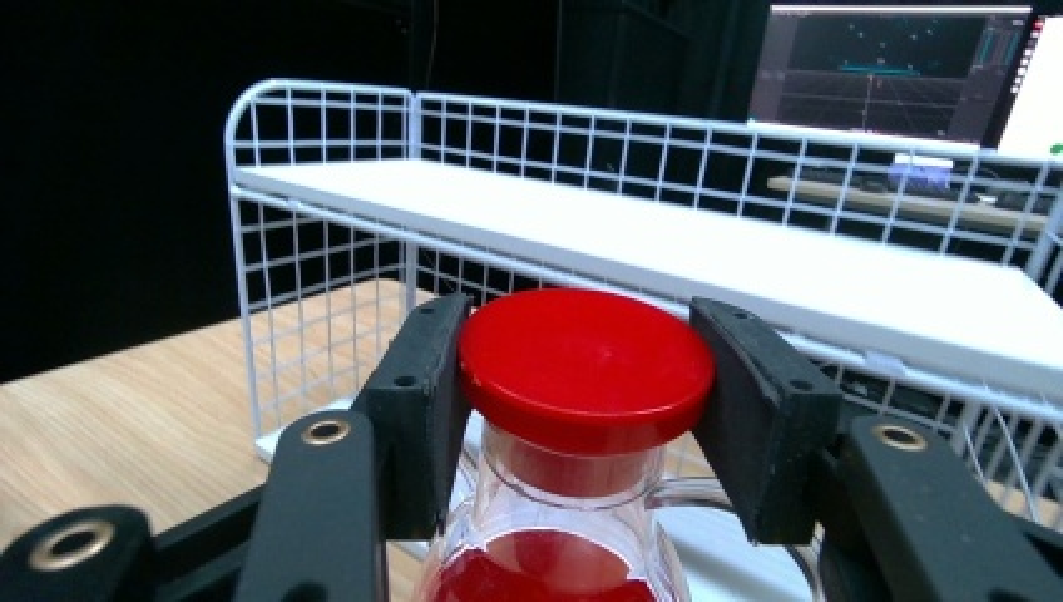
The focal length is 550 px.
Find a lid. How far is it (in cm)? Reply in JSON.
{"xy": [587, 369], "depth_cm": 8.2}
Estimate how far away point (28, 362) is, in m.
1.030
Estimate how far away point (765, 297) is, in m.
0.175
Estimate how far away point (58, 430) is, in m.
0.396
